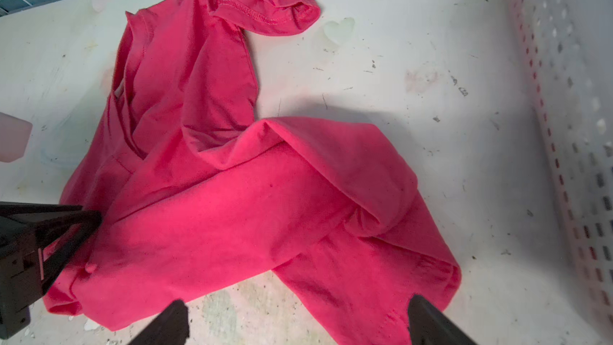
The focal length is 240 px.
Prompt: Would a 0.06 m advance of the TCP along its approach vector fall short of the pink cloth located at (227,196)? (yes/no)
Response: yes

Prompt: Am I to the right of the pink cloth located at (227,196), meaning I should slide left? (yes/no)
Response: yes

